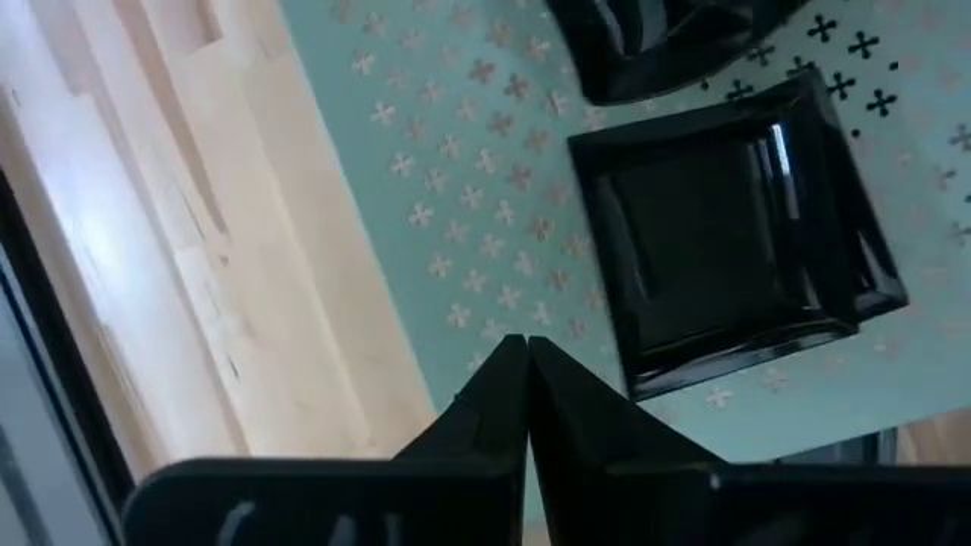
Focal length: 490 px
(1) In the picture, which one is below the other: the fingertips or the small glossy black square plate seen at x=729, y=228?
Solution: The fingertips
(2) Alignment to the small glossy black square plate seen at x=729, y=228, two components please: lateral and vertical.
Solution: Right by 0.056 m, then up by 0.022 m
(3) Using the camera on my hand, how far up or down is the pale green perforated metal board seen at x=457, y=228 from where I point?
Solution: Up by 0.019 m
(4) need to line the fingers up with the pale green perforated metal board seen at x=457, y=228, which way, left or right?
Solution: Left
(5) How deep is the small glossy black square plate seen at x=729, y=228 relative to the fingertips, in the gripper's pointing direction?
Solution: Around 0.036 m
